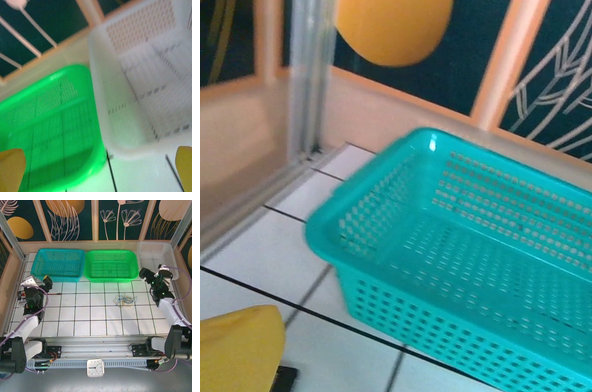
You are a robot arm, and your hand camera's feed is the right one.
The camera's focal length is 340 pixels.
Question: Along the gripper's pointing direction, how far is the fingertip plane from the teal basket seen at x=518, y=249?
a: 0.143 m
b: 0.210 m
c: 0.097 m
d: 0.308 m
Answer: d

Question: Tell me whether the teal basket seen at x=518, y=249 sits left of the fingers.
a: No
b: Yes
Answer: a

